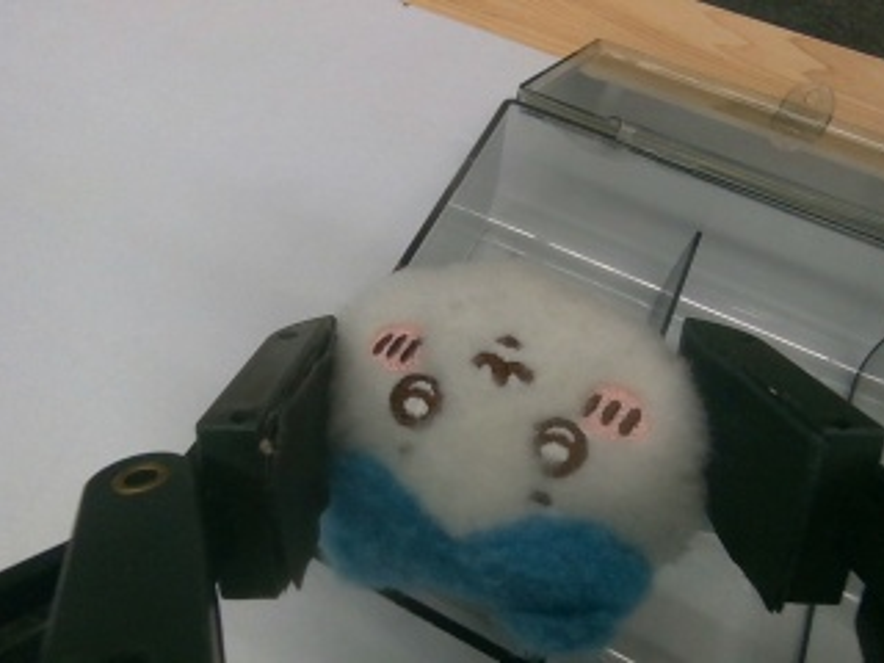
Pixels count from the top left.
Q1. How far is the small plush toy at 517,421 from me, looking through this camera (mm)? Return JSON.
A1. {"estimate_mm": 71}

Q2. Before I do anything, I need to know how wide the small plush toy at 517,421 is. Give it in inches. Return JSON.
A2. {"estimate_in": 1.9}

